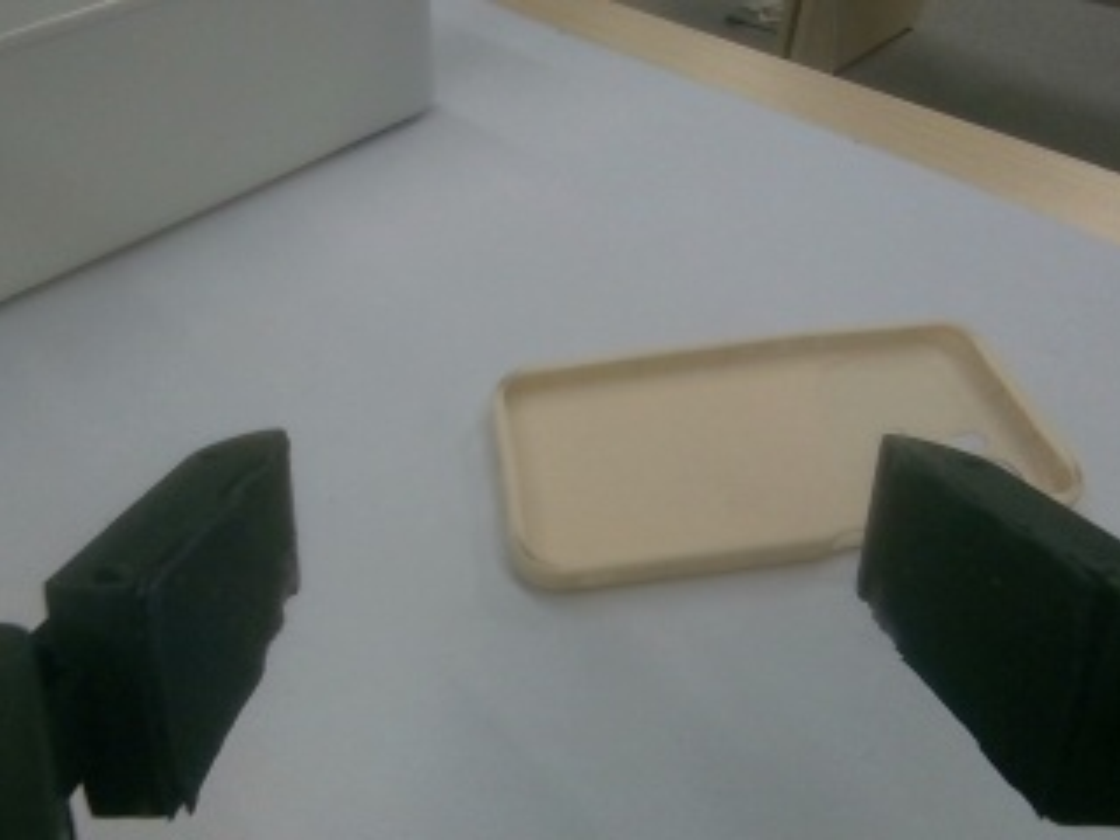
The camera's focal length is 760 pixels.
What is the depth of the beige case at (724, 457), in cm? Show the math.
Real span ≈ 16.7 cm
Edge pixels: (506, 486), (1034, 418)
Span in pixels = sqrt((1034 - 506)^2 + (486 - 418)^2) = 532 px
Depth = focal length * real span / span in pixels = 760 * 16.7 / 532 = 23.9 cm
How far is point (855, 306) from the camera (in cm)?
28.6
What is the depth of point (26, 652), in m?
0.064
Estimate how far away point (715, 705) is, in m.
0.192
